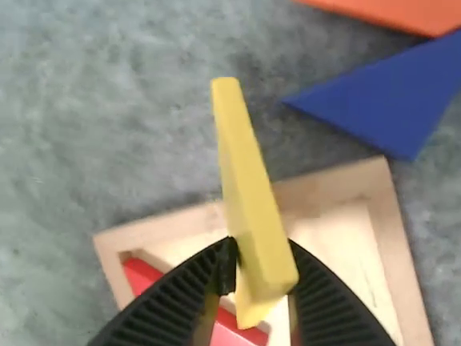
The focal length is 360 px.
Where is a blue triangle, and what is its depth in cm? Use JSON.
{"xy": [390, 102], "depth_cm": 11.5}
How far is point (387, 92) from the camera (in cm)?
11.5
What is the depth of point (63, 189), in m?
0.16
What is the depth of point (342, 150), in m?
0.13
